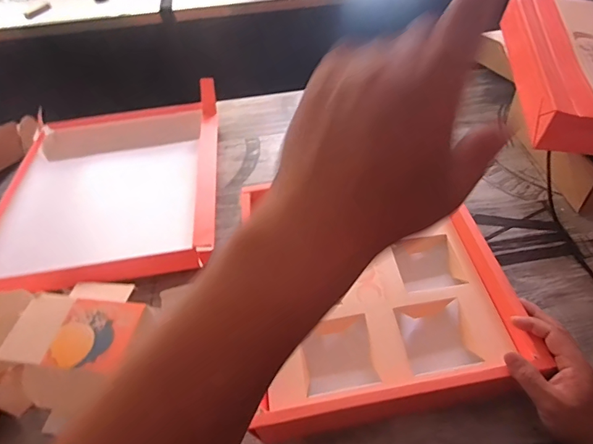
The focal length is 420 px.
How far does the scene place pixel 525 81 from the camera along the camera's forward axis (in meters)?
0.641

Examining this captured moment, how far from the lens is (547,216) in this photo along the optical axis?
2.080 ft

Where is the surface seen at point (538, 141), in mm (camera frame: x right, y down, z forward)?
(347, -115, 573)

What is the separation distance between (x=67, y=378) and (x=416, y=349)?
15.68 inches

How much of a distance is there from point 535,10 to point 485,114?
7.99 inches

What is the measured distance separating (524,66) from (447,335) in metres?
0.454

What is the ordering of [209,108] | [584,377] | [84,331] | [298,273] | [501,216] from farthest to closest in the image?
1. [209,108]
2. [501,216]
3. [84,331]
4. [584,377]
5. [298,273]

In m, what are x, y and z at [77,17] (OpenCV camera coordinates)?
(-0.578, -0.545, 1.173)

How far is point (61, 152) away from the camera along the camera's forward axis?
874mm

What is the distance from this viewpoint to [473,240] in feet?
1.845

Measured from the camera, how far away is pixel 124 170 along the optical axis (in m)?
0.838

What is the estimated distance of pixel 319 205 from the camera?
18.9cm

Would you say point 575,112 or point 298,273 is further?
point 575,112

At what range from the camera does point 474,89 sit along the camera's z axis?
3.038ft

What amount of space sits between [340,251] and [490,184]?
1.964 ft

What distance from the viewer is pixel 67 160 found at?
87.2cm

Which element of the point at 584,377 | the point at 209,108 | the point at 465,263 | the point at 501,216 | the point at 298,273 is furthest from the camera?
the point at 209,108

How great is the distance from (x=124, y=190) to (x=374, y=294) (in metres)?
0.512

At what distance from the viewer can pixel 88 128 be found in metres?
0.887

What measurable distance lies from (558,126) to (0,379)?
0.779 m

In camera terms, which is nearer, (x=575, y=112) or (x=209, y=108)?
(x=575, y=112)

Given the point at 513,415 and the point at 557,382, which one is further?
the point at 513,415

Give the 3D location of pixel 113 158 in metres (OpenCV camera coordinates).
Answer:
(-0.360, -0.125, 0.867)
